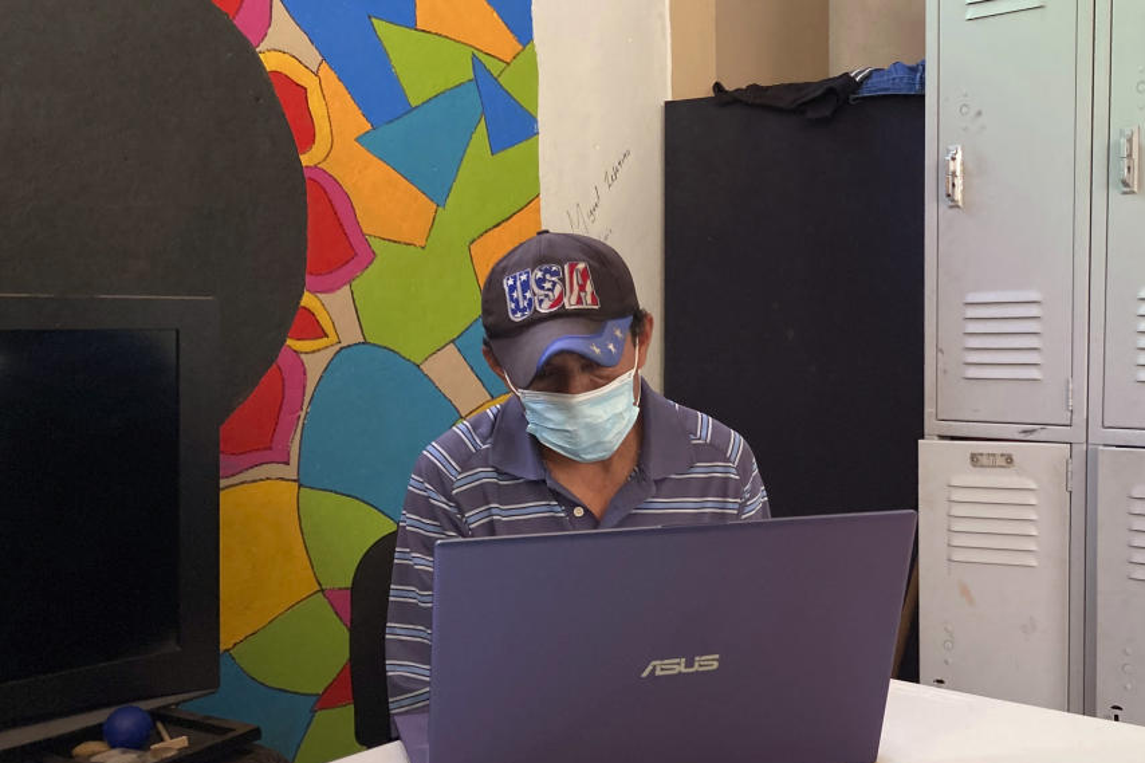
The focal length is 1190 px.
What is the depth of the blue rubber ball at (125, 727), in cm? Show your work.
Endpoints: (102, 727), (154, 727)
Physical size: about 6.8 cm
Apparent size = 154 - 102 = 52 px
Distance from the camera = focal length * physical size / apparent size = 1190 * 6.8 / 52 = 155.6 cm
